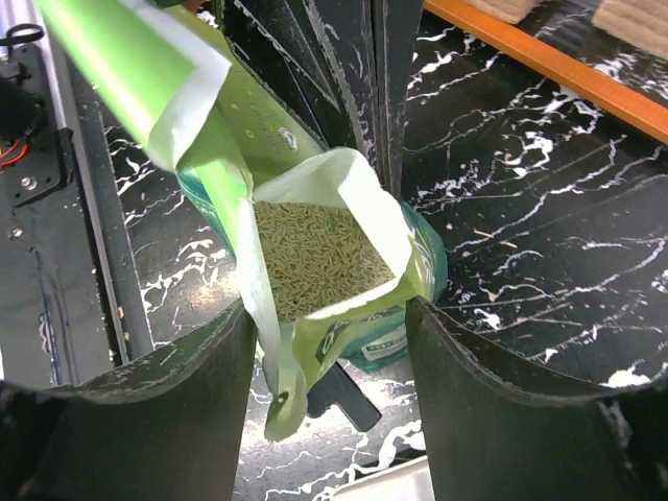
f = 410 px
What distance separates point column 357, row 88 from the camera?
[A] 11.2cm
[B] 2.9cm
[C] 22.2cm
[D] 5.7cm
A
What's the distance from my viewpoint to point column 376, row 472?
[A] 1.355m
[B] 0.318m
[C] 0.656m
B
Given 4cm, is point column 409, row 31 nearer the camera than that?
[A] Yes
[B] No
B
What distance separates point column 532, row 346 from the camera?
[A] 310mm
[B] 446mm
A
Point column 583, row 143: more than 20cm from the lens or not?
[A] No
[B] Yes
B
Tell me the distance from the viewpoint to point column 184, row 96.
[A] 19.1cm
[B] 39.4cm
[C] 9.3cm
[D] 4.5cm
C
